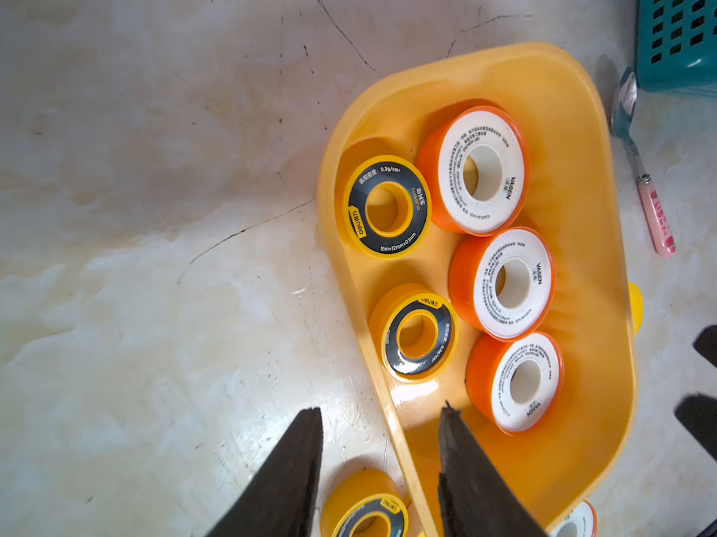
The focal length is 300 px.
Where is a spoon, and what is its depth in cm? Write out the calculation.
Position in the image: (625, 94)
Edge pixels: (619, 85), (658, 254)
Apparent size = √((658 - 619)² + (254 - 85)²) = 173 px
Physical size ≈ 15.6 cm
Depth = focal length × physical size / apparent size = 300 × 15.6 / 173 = 27.1 cm
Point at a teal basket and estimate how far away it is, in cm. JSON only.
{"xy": [712, 47], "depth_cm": 21.0}
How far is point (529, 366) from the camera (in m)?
0.22
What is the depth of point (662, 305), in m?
0.31
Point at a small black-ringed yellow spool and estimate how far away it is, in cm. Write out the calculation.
Position in the image: (365, 508)
Edge pixels: (326, 503), (403, 503)
Apparent size = 403 - 326 = 77 px
Physical size ≈ 4.9 cm
Depth = focal length × physical size / apparent size = 300 × 4.9 / 77 = 19.1 cm
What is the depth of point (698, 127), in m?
0.30
